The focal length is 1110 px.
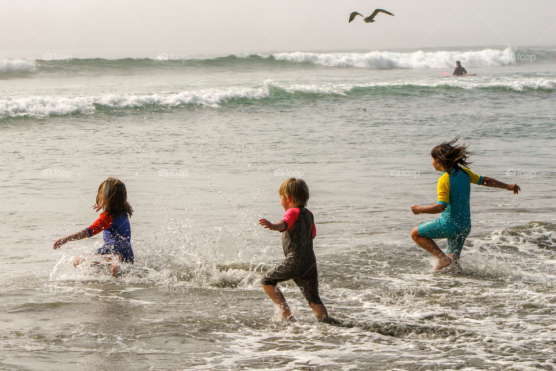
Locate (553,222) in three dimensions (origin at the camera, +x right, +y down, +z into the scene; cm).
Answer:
(369, 50, 1483)

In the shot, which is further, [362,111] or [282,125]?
[362,111]

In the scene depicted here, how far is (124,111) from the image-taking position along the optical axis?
131 ft

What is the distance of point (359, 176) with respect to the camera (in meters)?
20.6

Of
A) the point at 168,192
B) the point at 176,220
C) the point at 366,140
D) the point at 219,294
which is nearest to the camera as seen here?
the point at 219,294

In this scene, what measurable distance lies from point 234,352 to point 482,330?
6.44 ft

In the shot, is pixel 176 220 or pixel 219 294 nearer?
pixel 219 294

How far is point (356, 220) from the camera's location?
50.7 feet

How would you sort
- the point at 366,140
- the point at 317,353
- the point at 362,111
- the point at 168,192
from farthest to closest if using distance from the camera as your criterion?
the point at 362,111 → the point at 366,140 → the point at 168,192 → the point at 317,353

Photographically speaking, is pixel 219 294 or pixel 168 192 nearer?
pixel 219 294

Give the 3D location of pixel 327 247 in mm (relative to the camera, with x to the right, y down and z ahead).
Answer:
(594, 740, 13289)

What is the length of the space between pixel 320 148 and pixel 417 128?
8100 mm

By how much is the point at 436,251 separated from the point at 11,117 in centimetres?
2647

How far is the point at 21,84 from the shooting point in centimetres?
5125

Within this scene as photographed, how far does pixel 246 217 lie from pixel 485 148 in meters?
13.4

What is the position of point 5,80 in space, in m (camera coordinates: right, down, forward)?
(-13.08, -5.04, 53.16)

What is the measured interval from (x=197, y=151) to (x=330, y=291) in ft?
49.6

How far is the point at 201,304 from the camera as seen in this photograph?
32.0ft

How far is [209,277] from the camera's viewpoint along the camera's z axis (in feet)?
37.0

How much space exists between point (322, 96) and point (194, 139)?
68.1 ft

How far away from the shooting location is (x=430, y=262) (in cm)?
1220

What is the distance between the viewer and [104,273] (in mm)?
11109

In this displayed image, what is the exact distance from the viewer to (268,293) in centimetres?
900
